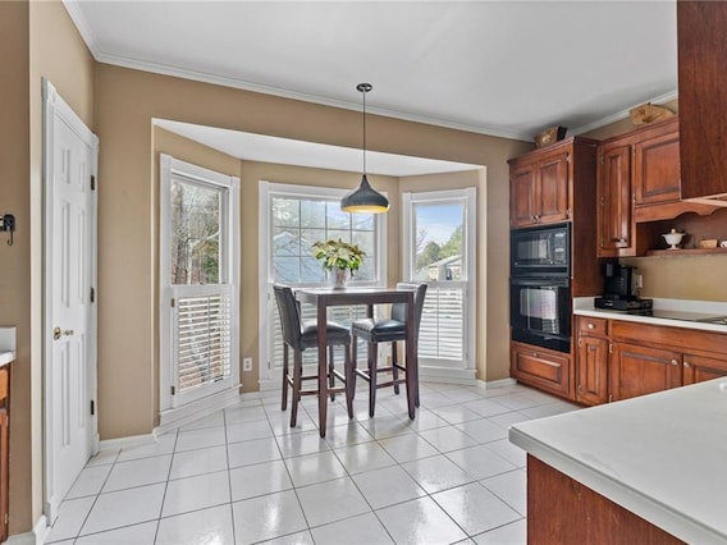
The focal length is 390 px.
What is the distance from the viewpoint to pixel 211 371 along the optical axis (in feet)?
11.0

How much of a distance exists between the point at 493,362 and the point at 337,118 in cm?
281

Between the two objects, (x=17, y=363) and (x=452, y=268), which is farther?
(x=452, y=268)

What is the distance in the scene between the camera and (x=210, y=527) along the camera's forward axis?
1879 millimetres

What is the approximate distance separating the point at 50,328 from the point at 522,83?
3414mm

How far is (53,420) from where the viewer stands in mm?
1927

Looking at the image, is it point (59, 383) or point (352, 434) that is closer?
point (59, 383)

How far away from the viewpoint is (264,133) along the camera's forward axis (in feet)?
9.90

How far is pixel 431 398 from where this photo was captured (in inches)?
146

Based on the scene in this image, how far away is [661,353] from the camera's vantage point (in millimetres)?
2847

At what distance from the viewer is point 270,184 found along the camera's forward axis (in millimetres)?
3776

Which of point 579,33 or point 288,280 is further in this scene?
point 288,280

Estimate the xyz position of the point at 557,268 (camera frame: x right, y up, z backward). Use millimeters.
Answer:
(1750, 41, -3573)

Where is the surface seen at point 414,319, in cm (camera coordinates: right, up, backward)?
(42, -39, -325)

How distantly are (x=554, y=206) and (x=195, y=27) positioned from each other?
3137 millimetres

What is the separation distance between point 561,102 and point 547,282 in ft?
5.12

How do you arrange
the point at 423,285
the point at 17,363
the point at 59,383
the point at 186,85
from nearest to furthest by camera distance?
the point at 17,363 < the point at 59,383 < the point at 186,85 < the point at 423,285

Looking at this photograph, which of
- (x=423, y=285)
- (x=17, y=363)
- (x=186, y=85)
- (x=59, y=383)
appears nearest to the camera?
(x=17, y=363)

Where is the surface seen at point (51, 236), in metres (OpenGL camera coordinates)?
(-1.53, 0.18, -1.90)

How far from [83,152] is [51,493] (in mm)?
1865

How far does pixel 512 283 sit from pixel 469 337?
0.71 m

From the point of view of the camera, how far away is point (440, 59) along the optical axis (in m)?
2.63

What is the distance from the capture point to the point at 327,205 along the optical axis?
4107 millimetres
